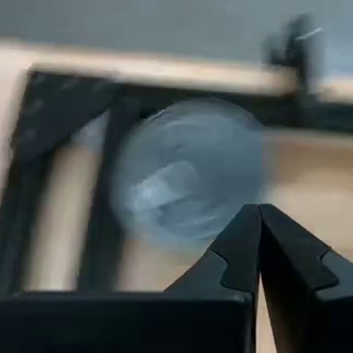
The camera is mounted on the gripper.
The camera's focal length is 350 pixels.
how wide would u say the stray tin @ (187, 171) is
Reply in plain English. Answer: Looks like 3.8 in.
What's the camera's distance to the stray tin @ (187, 171)? Reply in plain English. Answer: It's roughly 8.6 in from the lens.
